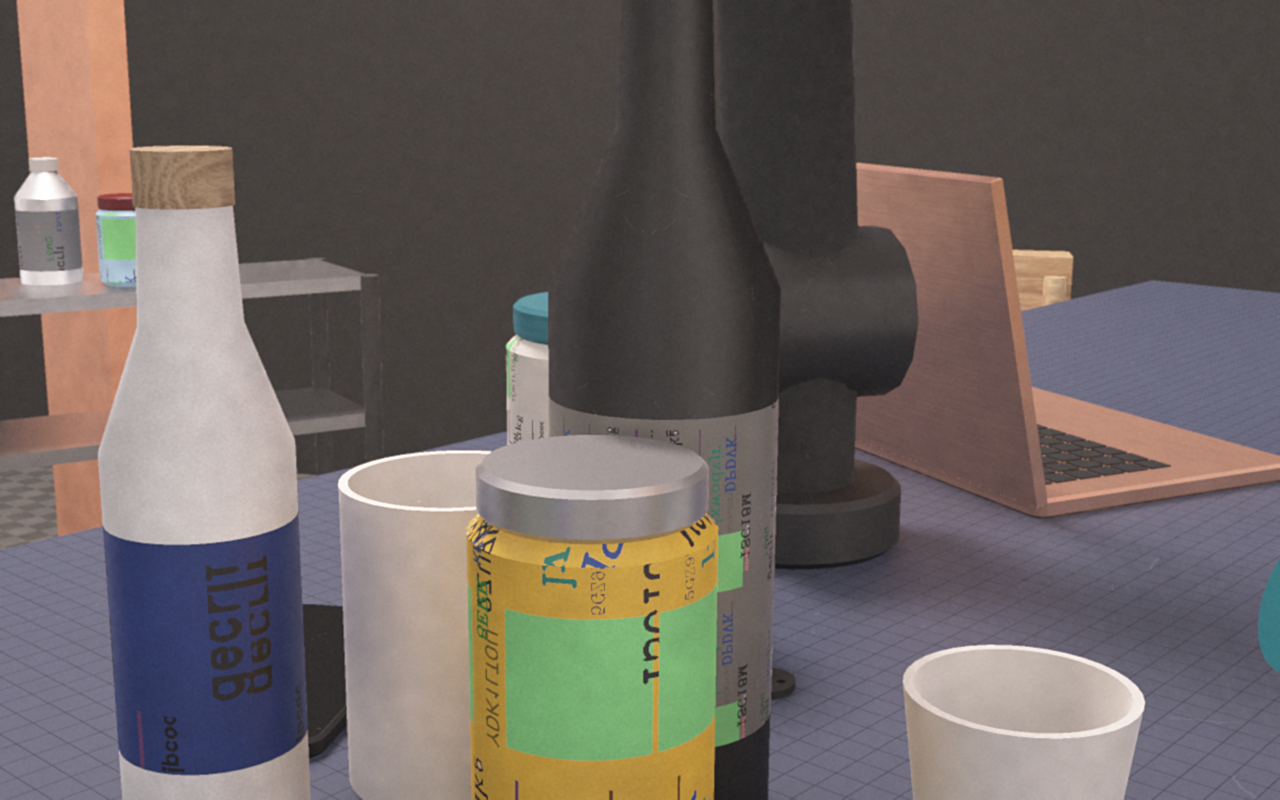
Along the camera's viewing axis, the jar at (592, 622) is 41.4 centimetres out.
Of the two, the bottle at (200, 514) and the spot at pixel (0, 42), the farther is the spot at pixel (0, 42).
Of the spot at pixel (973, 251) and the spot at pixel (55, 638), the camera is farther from the spot at pixel (973, 251).
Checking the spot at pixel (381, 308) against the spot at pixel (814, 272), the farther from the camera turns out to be the spot at pixel (381, 308).
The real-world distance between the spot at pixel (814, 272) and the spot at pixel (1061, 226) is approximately 292.0 centimetres.
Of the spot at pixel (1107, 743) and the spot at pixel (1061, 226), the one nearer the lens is the spot at pixel (1107, 743).
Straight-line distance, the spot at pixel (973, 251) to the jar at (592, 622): 51.2 centimetres.
